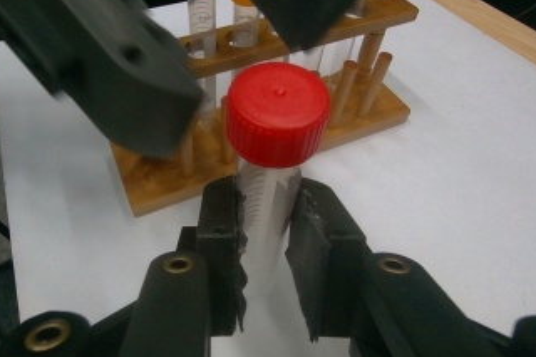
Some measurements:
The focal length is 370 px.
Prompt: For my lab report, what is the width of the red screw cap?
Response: Around 1.6 centimetres

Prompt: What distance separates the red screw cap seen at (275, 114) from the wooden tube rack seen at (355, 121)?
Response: Around 25.9 centimetres

